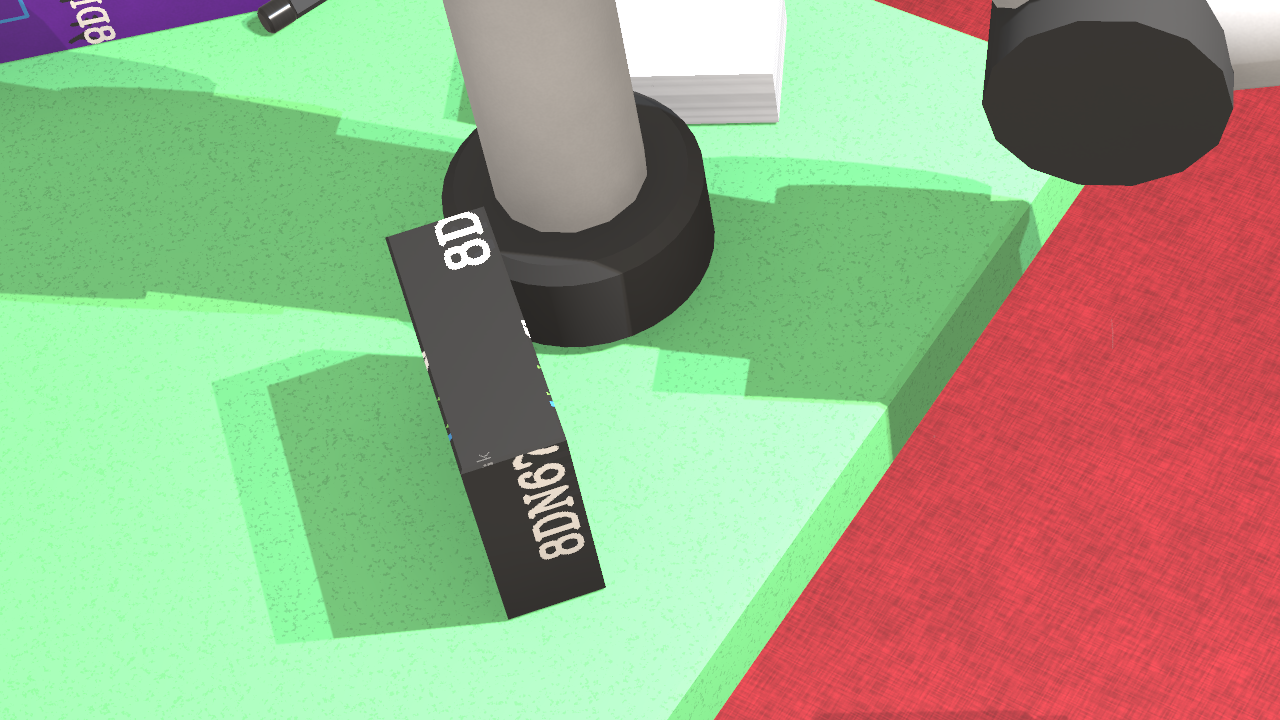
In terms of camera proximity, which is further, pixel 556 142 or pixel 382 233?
pixel 382 233

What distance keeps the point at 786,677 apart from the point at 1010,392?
233 mm

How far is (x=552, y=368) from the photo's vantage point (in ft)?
2.322

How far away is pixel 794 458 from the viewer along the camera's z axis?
2.227ft

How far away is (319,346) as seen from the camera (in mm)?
723

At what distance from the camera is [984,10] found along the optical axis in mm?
1721

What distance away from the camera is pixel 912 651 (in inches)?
56.31

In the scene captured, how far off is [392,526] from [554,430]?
0.296 feet

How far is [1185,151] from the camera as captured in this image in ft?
1.930

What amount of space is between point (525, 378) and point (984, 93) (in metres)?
0.130

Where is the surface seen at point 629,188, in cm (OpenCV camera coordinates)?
(-0.3, -4.6, 68.9)

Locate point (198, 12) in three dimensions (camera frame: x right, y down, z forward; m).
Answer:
(-0.139, -0.110, 0.806)

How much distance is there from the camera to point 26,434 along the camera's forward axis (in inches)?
28.27

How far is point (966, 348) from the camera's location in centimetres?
72.4

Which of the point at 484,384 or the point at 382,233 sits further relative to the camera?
the point at 382,233

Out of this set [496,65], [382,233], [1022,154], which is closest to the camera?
[1022,154]

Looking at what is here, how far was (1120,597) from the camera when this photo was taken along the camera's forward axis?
143.4 cm

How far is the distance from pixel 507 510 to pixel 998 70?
16.0 centimetres

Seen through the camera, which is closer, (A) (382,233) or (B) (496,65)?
(B) (496,65)

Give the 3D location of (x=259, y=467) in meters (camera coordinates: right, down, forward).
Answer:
(-0.105, 0.030, 0.700)

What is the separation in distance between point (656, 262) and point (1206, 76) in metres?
0.176

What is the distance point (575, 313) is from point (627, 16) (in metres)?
0.108

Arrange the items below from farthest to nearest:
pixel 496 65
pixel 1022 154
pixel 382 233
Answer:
pixel 382 233 → pixel 496 65 → pixel 1022 154
